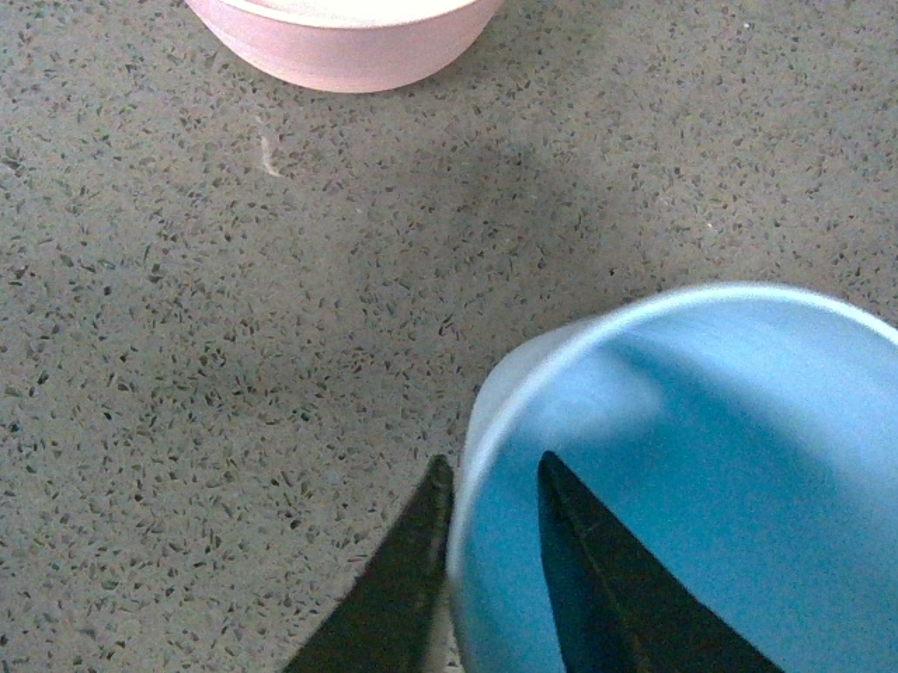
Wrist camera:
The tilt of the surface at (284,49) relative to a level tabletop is 73 degrees.
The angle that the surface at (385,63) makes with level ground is 74 degrees.
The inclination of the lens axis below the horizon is 76 degrees.
